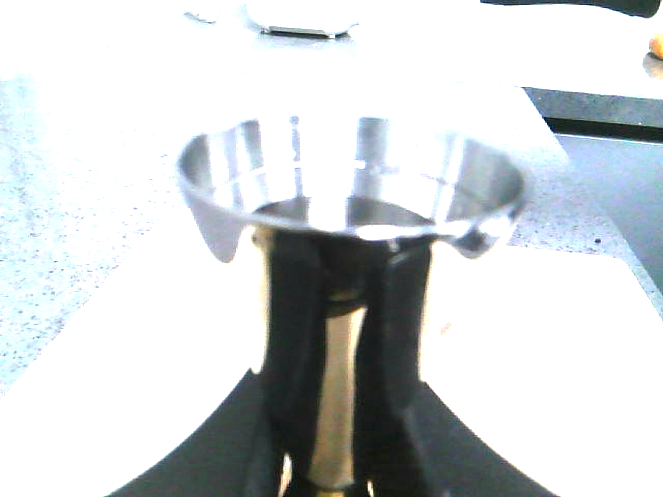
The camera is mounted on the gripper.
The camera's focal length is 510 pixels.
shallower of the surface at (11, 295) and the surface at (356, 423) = surface at (356, 423)
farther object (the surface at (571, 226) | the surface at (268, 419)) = surface at (571, 226)
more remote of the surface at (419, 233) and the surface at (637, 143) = surface at (637, 143)
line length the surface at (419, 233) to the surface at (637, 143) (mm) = 802
